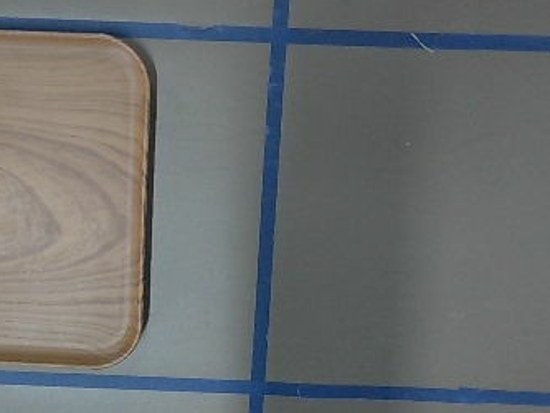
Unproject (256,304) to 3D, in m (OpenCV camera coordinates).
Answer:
(-0.013, 0.067, 0.524)

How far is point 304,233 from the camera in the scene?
51.8 cm

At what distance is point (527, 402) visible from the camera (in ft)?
1.823

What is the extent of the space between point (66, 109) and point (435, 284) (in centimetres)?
27.2

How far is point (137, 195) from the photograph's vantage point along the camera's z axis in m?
0.501

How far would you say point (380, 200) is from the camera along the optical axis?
52.0 cm

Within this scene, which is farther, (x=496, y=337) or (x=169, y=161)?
(x=496, y=337)

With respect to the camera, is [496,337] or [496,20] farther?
[496,337]

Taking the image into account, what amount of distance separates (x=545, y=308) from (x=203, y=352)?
233 mm

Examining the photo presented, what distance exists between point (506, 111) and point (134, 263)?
262mm

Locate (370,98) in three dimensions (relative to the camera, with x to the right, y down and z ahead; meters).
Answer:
(0.061, -0.070, 0.507)

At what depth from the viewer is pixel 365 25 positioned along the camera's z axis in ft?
1.634

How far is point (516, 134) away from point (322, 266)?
15.1cm

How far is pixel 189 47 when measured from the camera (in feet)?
1.604

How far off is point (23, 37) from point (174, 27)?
0.317 feet

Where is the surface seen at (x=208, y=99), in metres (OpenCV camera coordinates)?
(-0.043, -0.069, 0.496)

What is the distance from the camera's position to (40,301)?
0.507 meters

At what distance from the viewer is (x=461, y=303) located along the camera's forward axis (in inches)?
21.17

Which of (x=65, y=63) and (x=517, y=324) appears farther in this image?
(x=517, y=324)

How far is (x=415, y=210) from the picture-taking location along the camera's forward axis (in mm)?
523

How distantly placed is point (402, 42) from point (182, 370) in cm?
26.3
